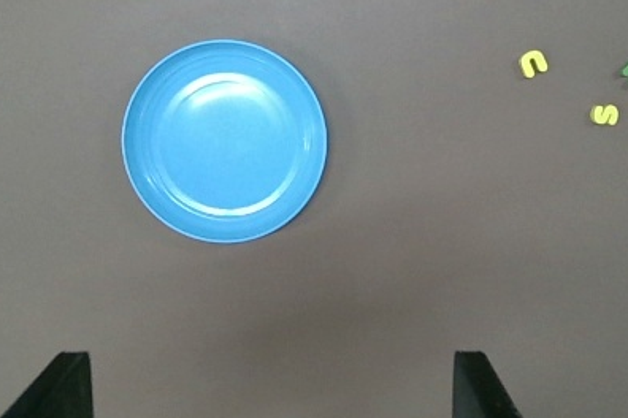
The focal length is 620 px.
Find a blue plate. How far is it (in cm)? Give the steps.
Pixel: (224, 141)
Edges: (122, 141), (325, 141)
Size in pixels = 325 - 122 = 203 px
True size ≈ 19.6 cm
Distance = focal length · true size / size in pixels = 620 · 19.6 / 203 = 59.9 cm
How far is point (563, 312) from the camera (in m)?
0.634
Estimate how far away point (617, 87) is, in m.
0.617
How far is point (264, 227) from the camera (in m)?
0.606
